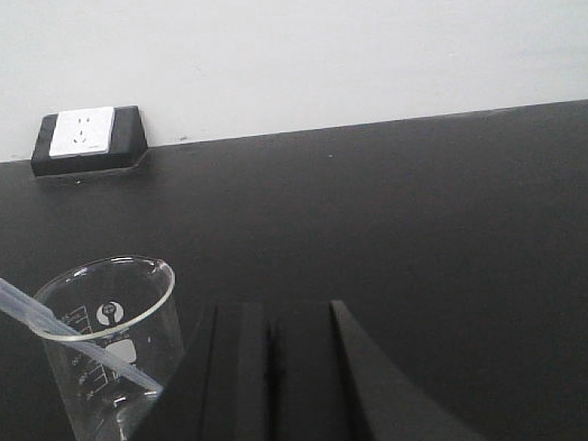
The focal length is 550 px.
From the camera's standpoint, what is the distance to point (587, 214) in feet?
1.66

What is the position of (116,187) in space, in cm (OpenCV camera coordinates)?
(-22.7, -4.2, 70.1)

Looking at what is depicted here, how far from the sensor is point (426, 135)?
0.74 m

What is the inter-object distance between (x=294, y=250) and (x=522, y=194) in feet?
0.77

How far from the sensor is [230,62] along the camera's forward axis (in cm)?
78.4

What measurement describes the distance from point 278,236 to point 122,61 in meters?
0.42

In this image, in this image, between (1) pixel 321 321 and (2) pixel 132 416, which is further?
(2) pixel 132 416

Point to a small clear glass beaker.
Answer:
(107, 387)

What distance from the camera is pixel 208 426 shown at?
0.08 meters

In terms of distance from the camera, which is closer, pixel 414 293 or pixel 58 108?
pixel 414 293

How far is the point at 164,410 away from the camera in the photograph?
0.08 metres

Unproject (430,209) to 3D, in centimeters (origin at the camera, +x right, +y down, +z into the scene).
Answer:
(13.3, -1.1, 54.7)

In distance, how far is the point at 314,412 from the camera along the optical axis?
8.7 cm

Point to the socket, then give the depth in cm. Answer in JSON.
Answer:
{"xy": [85, 135], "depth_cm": 77.7}

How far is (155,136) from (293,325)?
2.530ft

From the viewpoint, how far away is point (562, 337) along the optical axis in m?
0.37

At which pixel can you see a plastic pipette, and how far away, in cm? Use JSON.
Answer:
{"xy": [26, 312], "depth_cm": 26.1}

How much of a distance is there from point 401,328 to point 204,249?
212mm

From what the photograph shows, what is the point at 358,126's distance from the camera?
811mm

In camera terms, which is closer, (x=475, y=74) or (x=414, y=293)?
(x=414, y=293)
